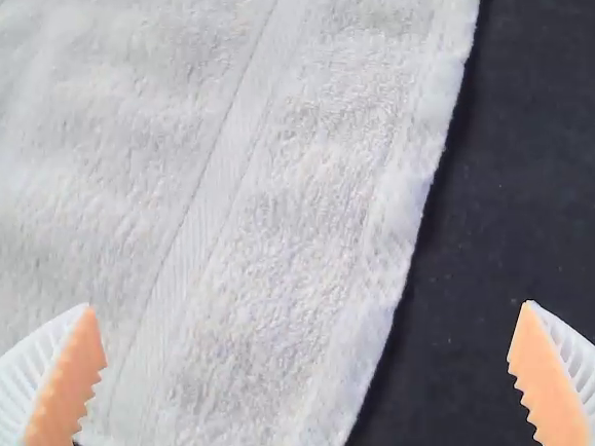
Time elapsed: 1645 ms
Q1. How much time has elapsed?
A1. 1645 ms

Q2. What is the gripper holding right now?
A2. nothing, its fingers are open

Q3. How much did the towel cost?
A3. The photo can't show what the towel cost, so I can't tell.

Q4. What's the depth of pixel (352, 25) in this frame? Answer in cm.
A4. Roughly 22.8 cm from the viewpoint.

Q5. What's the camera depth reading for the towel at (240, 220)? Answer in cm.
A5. Roughly 21.3 cm from the viewpoint.

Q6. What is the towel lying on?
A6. a dark, flat surface

